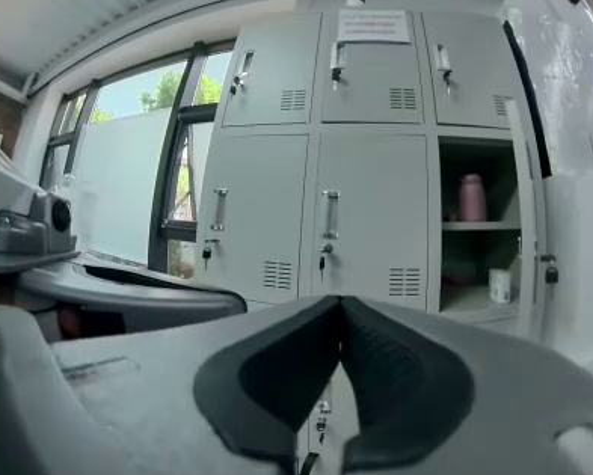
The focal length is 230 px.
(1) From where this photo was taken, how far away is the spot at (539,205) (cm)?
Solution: 37.1cm.
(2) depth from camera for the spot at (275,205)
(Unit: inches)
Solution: 22.2in.
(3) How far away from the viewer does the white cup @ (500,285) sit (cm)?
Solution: 45.1cm.
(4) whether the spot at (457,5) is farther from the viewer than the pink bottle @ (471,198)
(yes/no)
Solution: Yes.
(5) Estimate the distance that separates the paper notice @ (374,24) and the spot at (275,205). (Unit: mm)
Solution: 620mm.
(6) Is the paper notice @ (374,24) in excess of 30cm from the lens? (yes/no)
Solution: Yes.
